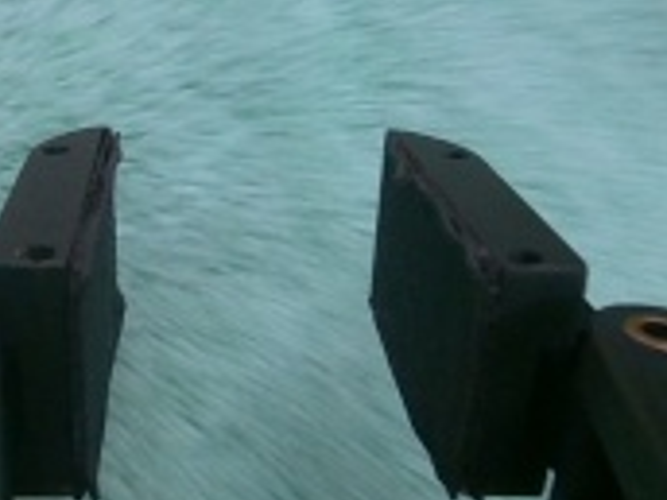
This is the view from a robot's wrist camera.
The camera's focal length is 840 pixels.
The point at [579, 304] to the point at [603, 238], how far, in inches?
3 in
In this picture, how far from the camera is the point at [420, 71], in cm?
16 cm
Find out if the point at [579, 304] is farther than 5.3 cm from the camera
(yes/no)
yes
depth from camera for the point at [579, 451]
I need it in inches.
3 in
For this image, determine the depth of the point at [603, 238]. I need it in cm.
16 cm
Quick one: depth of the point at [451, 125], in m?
0.16 m
